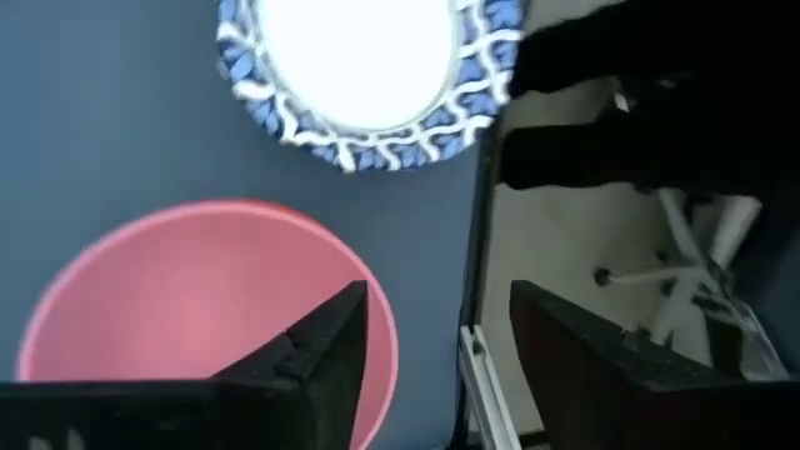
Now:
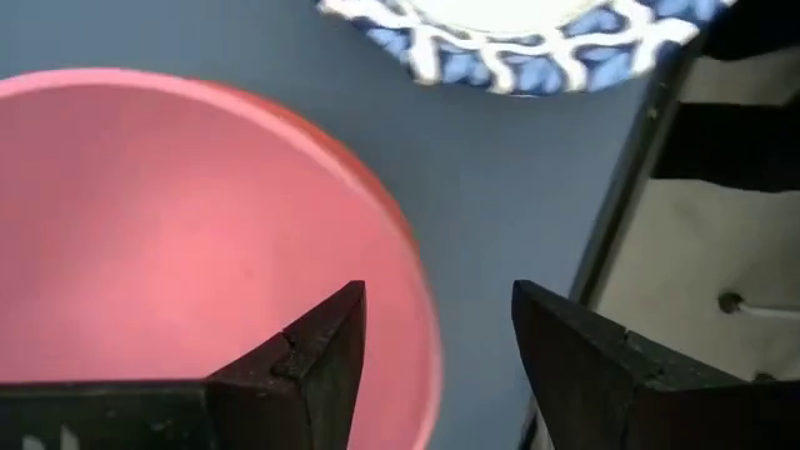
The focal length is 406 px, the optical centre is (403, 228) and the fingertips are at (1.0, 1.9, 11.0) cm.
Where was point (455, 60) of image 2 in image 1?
[364, 156]
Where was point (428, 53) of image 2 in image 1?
[347, 156]
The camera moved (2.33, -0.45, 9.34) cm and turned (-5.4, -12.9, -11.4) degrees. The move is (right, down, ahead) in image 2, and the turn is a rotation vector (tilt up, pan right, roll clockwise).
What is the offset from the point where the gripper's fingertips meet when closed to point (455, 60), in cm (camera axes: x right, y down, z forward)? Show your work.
Match in image 1: (364, 156)
Lens distortion: small
With the camera's turn undone = (364, 156) rotated by (5.4, 12.9, 11.4) degrees = (475, 118)
Parallax in y = 118 − 60 = 58 px
Pixels from centre = 118 − 228 = -110 px
Depth = (focal length × move down − pixels from centre × move ahead) ÷ parallax = (406 × (-0.45) − (-110) × 9.34) ÷ 58 = (-182.7 − (-1027.4)) ÷ 58 = 844.7 ÷ 58 = 14.6 cm
Right of the camera = (x − centre x) × depth ÷ focal length = (455 − 403) × 14.6 ÷ 406 = 1.9 cm
Down from the camera = (y − centre y) × depth ÷ focal length = (60 − 228) × 14.6 ÷ 406 = -6.0 cm
Offset = (right, down, depth) − fingertips = (1.9, -6.0, 14.6) − (1.0, 1.9, 11.0) = (0.9, -7.9, 3.6) cm
Would the fingertips close on that exact spot? no
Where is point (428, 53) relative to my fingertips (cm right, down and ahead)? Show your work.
Match in image 1: (347, 156)
Lens distortion: small
With the camera's turn undone = (347, 156) rotated by (5.4, 12.9, 11.4) degrees = (458, 115)
Parallax in y = 115 − 53 = 62 px
Pixels from centre = 115 − 228 = -113 px
Depth = (focal length × move down − pixels from centre × move ahead) ÷ parallax = (406 × (-0.45) − (-113) × 9.34) ÷ 62 = (-182.7 − (-1055.42)) ÷ 62 = 872.72 ÷ 62 = 14.1 cm
Right of the camera = (x − centre x) × depth ÷ focal length = (428 − 403) × 14.1 ÷ 406 = 0.9 cm
Down from the camera = (y − centre y) × depth ÷ focal length = (53 − 228) × 14.1 ÷ 406 = -6.1 cm
Offset = (right, down, depth) − fingertips = (0.9, -6.1, 14.1) − (1.0, 1.9, 11.0) = (-0.1, -8.0, 3.1) cm
Would the fingertips close on that exact spot? no
